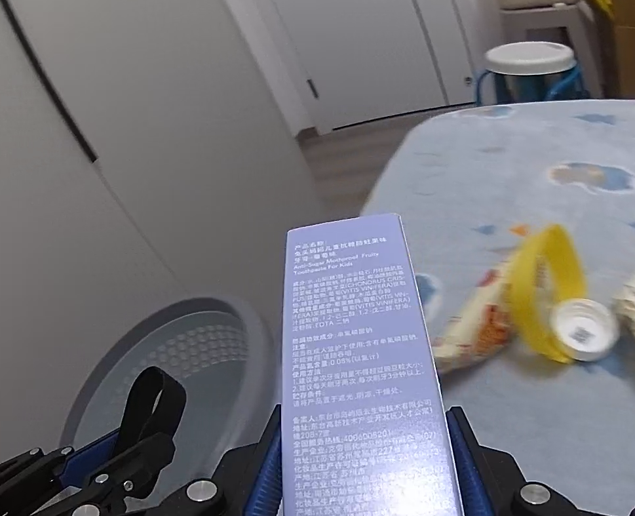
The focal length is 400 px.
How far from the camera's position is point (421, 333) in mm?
111

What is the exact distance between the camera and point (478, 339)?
8.02 inches

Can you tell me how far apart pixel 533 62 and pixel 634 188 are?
0.788m

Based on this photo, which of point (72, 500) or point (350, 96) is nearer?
point (72, 500)

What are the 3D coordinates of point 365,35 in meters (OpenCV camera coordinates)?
(0.188, -1.034, 1.649)

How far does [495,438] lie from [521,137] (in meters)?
0.360

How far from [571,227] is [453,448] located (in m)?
0.258

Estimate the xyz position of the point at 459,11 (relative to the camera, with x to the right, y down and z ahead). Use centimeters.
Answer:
(54.8, -106.8, 139.6)

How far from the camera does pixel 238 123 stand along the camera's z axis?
2.869 ft

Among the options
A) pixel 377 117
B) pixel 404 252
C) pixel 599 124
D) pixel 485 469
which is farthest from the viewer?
pixel 377 117

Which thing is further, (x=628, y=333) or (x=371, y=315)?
(x=628, y=333)

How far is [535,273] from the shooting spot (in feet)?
0.595

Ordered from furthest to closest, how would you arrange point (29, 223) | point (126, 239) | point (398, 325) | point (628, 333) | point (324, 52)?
point (324, 52)
point (126, 239)
point (29, 223)
point (628, 333)
point (398, 325)

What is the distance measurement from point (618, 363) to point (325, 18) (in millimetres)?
1899

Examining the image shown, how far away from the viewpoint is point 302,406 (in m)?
0.102

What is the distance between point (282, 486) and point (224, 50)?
94.5cm

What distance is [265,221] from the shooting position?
3.106 ft

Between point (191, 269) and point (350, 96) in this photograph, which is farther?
point (350, 96)

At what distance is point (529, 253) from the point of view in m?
0.190

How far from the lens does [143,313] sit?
25.48 inches

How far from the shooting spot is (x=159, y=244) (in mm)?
690

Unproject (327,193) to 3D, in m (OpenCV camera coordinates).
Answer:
(0.037, -0.246, 1.532)

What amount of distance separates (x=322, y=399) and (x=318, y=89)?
6.715 feet
